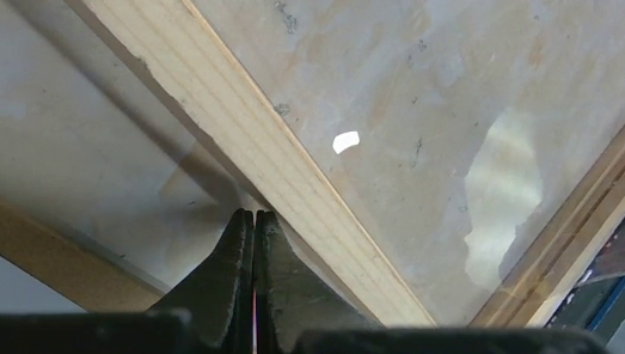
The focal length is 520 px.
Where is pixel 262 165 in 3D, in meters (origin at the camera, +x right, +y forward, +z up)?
(-0.014, 0.136, 0.003)

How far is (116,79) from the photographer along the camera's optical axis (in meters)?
0.111

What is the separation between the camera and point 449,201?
0.225m

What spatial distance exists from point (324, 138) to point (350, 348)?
0.434 feet

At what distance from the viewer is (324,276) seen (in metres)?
0.175

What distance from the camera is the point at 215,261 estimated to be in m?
0.105

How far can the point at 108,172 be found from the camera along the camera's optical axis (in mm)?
119

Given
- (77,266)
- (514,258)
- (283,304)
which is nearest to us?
(283,304)

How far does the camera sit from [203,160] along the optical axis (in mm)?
136

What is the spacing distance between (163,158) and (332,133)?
0.058 m

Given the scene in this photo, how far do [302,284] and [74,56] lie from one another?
0.066 m

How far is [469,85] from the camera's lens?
20.2 cm

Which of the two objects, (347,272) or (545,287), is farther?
(545,287)

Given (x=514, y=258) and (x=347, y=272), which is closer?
(x=347, y=272)

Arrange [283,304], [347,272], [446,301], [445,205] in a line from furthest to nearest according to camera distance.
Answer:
[446,301], [445,205], [347,272], [283,304]

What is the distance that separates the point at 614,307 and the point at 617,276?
0.118ft

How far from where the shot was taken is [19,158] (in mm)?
105

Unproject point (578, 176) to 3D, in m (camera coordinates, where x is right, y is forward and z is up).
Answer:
(0.145, 0.300, 0.001)

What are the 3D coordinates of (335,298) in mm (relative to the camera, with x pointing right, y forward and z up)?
(4, 89, -20)

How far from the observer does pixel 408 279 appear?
0.753 feet

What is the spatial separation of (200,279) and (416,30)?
0.378ft

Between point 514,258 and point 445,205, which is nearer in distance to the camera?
point 445,205

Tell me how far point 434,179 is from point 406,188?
0.016 meters
